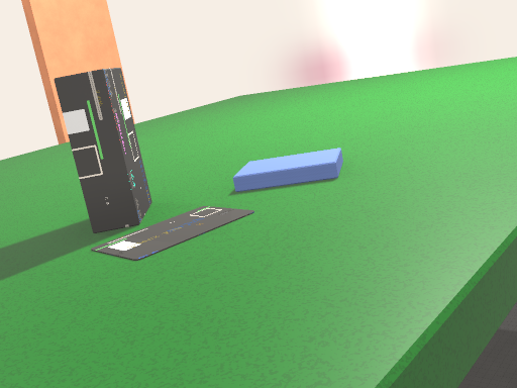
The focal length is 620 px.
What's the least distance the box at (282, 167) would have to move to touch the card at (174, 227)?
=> roughly 0.03 meters
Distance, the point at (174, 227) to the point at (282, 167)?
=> roughly 0.10 meters
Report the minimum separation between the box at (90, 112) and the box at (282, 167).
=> roughly 0.06 meters
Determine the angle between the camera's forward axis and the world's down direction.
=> roughly 77 deg
